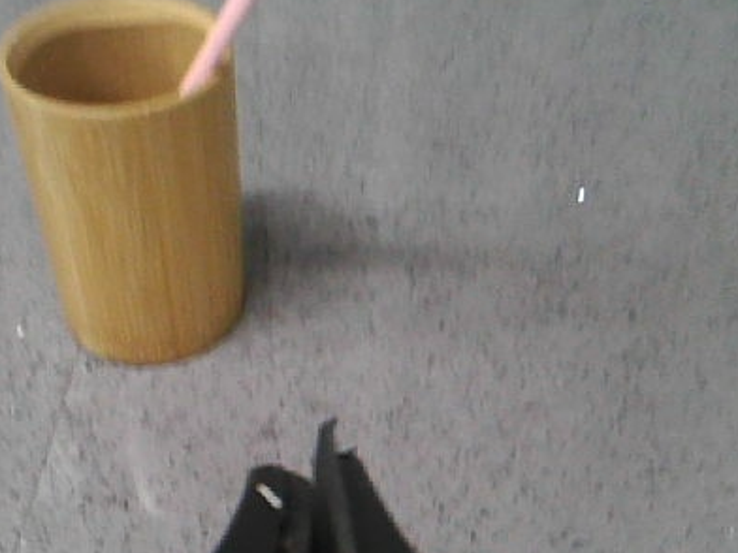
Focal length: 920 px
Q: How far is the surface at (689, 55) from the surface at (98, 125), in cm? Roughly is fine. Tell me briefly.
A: My estimate is 40 cm.
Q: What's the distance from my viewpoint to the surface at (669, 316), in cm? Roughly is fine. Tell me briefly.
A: 42 cm or so.
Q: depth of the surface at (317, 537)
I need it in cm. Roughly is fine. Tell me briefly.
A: Its depth is about 9 cm.
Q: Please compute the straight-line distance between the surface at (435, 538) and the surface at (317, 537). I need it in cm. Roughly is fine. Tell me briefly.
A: They're about 25 cm apart.
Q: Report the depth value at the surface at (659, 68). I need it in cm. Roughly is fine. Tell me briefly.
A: I'd estimate 56 cm.
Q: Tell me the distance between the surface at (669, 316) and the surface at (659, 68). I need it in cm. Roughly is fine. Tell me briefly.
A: Around 20 cm.
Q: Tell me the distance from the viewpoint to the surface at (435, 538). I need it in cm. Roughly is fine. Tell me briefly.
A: It's about 34 cm away.
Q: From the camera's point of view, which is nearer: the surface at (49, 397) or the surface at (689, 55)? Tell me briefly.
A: The closer one is the surface at (49, 397).
